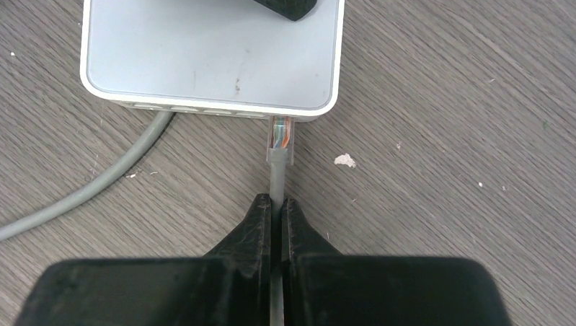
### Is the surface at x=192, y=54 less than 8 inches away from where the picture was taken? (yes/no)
Yes

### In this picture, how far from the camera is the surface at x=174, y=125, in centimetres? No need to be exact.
Maybe 15 centimetres.

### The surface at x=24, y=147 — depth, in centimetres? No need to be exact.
I'd say 15 centimetres.

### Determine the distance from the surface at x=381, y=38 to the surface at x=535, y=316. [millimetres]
It's about 158 millimetres.

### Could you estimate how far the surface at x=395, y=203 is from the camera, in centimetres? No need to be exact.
The camera is 15 centimetres from the surface at x=395, y=203.

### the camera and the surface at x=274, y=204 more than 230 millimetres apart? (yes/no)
No

